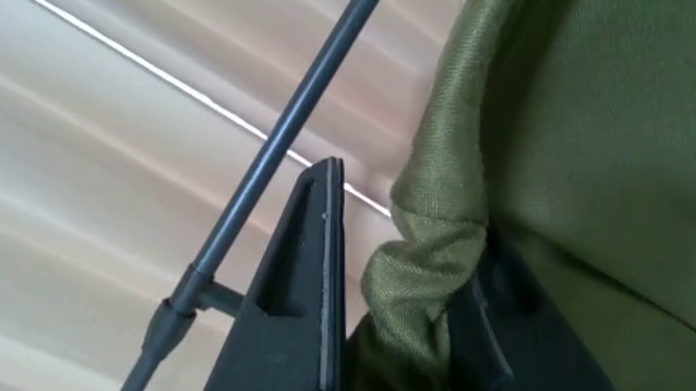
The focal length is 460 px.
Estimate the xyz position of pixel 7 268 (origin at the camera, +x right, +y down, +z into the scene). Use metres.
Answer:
(-0.412, 0.089, 0.552)

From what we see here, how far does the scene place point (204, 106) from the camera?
0.573 meters

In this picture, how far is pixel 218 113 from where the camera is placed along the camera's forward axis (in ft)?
1.894

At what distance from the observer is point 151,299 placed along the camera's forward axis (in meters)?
0.612

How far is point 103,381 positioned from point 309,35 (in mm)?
521

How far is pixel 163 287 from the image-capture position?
605mm

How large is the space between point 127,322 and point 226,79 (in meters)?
0.345

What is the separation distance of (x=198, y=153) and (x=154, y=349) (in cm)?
28.3

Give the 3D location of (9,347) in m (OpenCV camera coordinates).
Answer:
(-0.415, 0.187, 0.558)

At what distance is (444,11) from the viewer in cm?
64.4

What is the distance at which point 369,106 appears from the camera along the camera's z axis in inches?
24.72

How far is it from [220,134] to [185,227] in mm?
133

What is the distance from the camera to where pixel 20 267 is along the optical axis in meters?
0.557

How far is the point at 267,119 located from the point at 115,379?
393mm

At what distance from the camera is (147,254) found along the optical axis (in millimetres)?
585

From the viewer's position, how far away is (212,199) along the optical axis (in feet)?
2.047

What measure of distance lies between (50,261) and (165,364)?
0.201 meters

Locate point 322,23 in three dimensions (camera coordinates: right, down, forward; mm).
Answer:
(-34, -220, 591)
